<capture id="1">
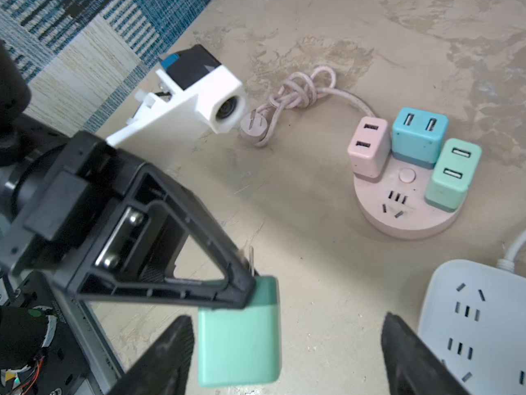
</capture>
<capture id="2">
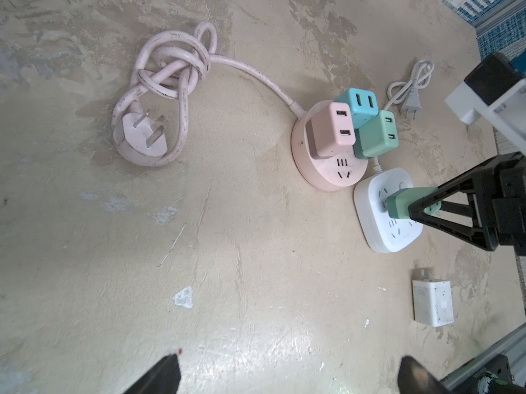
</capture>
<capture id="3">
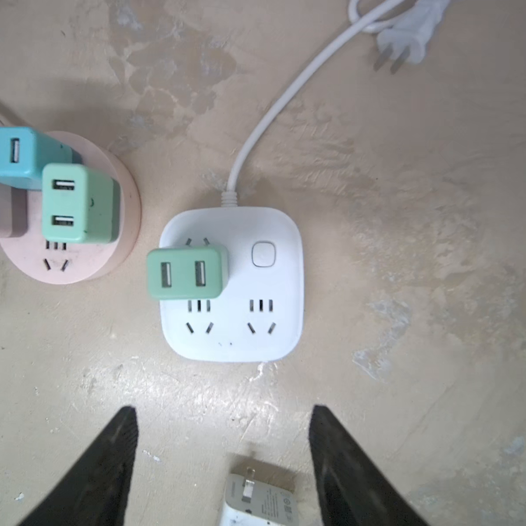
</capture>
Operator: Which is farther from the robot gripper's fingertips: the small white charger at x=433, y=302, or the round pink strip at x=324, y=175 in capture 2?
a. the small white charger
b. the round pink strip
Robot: a
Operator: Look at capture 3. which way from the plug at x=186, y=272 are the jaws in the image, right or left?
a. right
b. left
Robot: a
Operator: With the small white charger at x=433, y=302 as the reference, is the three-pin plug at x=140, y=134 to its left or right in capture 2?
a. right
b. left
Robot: b
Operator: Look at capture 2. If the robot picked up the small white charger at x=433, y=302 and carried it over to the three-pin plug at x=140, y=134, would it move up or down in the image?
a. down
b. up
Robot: b
